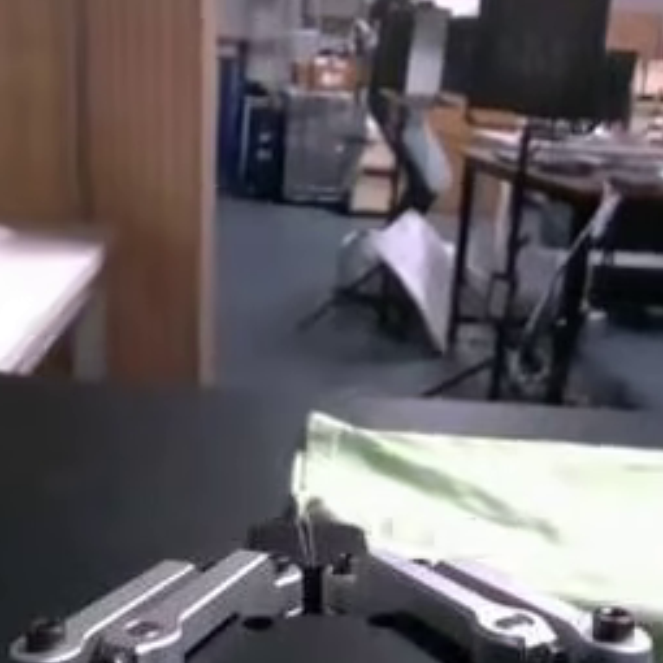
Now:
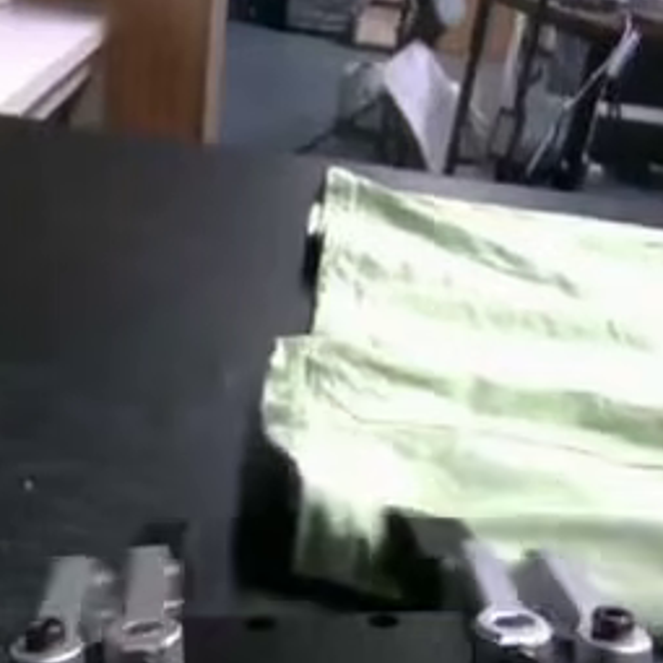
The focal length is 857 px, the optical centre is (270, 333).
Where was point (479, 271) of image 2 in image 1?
[461, 520]
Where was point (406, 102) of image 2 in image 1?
[404, 269]
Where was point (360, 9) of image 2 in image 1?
[353, 180]
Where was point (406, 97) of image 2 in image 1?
[403, 264]
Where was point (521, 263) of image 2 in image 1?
[501, 508]
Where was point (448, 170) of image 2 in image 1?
[451, 332]
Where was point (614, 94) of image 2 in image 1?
[606, 244]
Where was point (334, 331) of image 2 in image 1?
hidden
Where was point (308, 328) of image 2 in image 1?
hidden
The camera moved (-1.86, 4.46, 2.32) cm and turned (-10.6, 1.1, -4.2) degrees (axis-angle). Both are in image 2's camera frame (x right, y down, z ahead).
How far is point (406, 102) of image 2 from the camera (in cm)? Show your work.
Match in image 1: (404, 269)
Lens distortion: small
With the camera's turn undone = (404, 269) rotated by (10.6, -1.1, 4.2) degrees = (401, 116)
Shift in y = 116 - 102 = 14 px
Pixels from centre = 116 - 333 = -217 px
Depth = (focal length · move down - pixels from centre · move ahead) / shift = (857 · 4.46 - (-217) · 2.32) / 14 = (3822.22 - (-503.44)) / 14 = 4325.66 / 14 = 309.0 cm
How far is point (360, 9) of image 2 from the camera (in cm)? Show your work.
Match in image 1: (353, 180)
Lens distortion: small
With the camera's turn undone = (353, 180) rotated by (10.6, -1.1, 4.2) degrees = (358, 16)
Shift in y = 16 - 9 = 7 px, too small to triangulate
Estimated depth ≈ 567.0 cm
